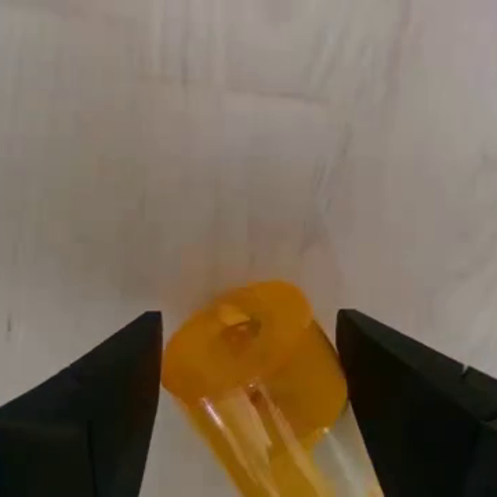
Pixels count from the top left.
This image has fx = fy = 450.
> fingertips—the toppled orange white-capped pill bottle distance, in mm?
20 mm
